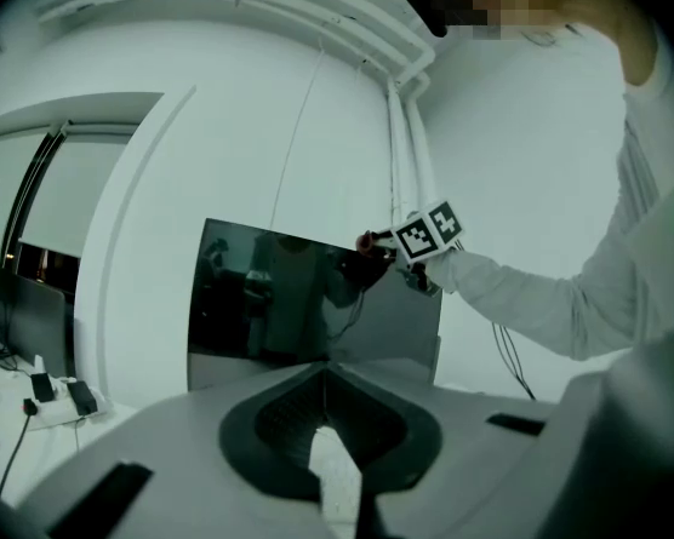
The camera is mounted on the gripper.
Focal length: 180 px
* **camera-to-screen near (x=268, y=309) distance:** 30.2 cm
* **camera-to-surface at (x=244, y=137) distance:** 54.2 cm
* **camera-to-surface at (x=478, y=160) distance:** 86.6 cm
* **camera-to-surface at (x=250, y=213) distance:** 53.4 cm
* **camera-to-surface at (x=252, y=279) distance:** 29.4 cm
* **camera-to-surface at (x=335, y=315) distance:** 35.5 cm
